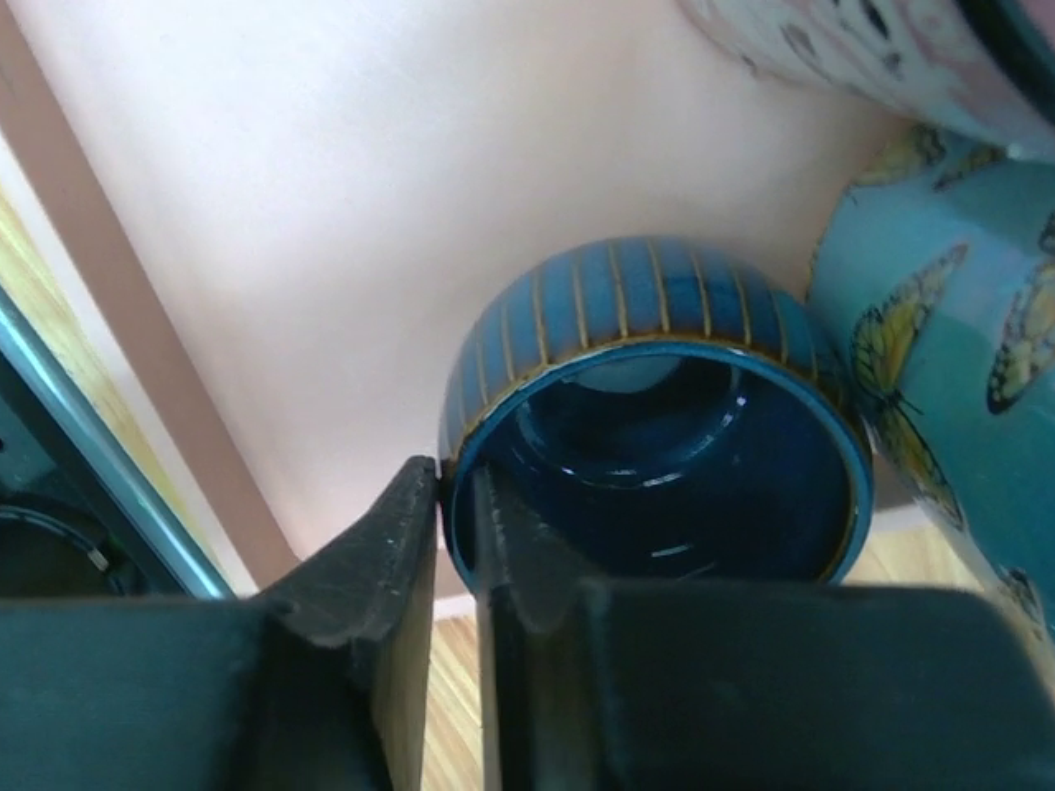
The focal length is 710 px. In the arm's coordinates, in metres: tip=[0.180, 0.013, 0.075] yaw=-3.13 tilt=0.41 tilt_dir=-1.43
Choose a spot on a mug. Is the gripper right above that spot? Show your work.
Mug: pixel (984, 289)
Spot straight below the gripper: (447, 373)
Error right in the picture ≈ 0.083 m
Error up in the picture ≈ 0.051 m
Picture right, in the arm's axes = (cos(yaw), sin(yaw)) = (cos(-3.13), sin(-3.13)) = (-1.000, -0.012)
Picture up, in the arm's axes = (-sin(yaw), cos(yaw)) = (0.012, -1.000)
Move = error right · picture right + error up · picture up = 0.083 · (-1.000, -0.012) + 0.051 · (0.012, -1.000) = (-0.082, -0.052) m
Goal = tip + move = (0.180, 0.013) + (-0.082, -0.052) = (0.098, -0.039) m
Distance to move = √((-0.082)² + (-0.052)²) = 0.097 m
Lined up (within 0.02 m)? 0.097 ≥ 0.02, so no
